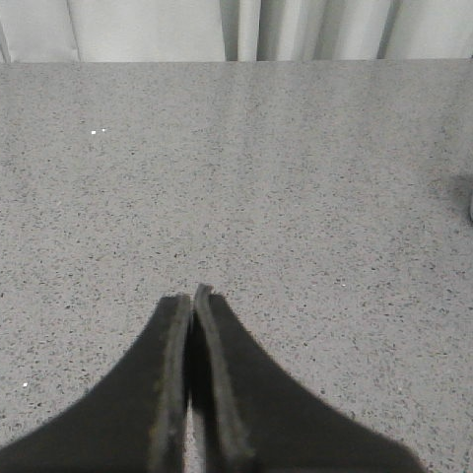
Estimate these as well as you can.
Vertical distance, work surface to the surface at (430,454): 0.0 cm
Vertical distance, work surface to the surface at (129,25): 4.7 cm
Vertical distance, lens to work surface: 26.6 cm
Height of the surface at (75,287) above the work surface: 0.0 cm
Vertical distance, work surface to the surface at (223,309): 18.0 cm
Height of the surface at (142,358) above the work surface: 19.1 cm
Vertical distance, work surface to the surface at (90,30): 3.9 cm
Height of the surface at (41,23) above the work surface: 5.3 cm
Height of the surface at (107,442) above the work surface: 20.5 cm
